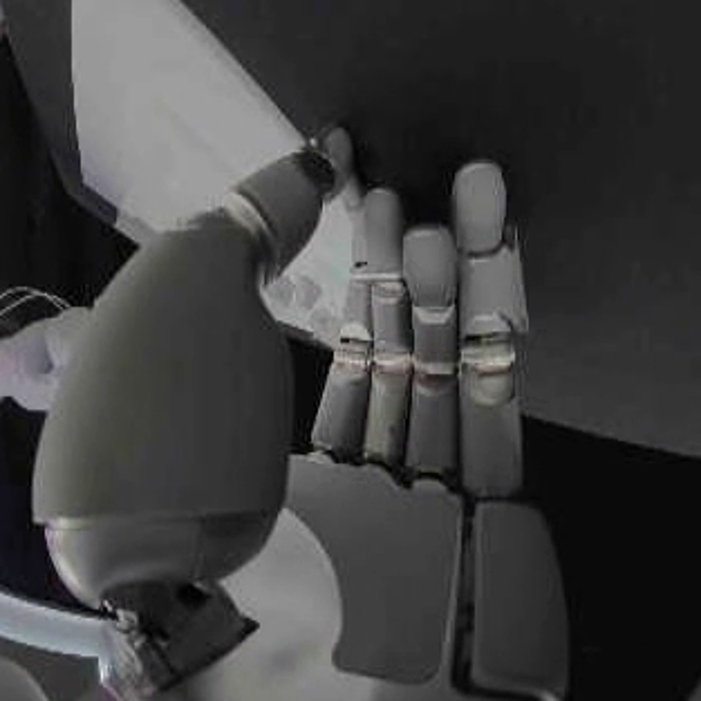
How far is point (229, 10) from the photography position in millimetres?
65

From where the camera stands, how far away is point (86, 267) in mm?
820

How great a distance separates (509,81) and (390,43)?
3.4cm

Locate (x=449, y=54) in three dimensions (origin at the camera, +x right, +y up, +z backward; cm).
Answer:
(2.9, 6.1, -6.4)

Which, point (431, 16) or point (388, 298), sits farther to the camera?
point (388, 298)

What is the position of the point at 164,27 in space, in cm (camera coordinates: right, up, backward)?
(-6.5, 9.3, -7.0)

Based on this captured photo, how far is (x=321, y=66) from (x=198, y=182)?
0.411 feet

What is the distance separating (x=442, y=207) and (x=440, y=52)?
2.34 inches

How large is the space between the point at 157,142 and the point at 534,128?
0.621 ft

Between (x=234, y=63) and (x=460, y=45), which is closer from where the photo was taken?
(x=460, y=45)

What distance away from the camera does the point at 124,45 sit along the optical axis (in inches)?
3.05

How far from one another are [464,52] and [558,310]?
0.13m

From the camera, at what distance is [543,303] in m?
0.15

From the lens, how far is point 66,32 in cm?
7.3

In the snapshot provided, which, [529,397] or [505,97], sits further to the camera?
[529,397]

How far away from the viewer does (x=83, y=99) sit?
11.6 cm

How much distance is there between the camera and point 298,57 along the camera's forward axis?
7.8 cm

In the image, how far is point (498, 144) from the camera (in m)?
0.08

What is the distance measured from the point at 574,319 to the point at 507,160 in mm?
105

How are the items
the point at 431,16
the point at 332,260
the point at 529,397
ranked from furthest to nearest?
the point at 529,397
the point at 332,260
the point at 431,16

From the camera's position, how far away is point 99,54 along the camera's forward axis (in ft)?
0.27

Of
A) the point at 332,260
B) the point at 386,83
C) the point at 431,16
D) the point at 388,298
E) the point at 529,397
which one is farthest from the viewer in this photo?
the point at 529,397

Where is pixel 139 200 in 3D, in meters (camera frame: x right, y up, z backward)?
(-0.206, 0.114, -0.235)
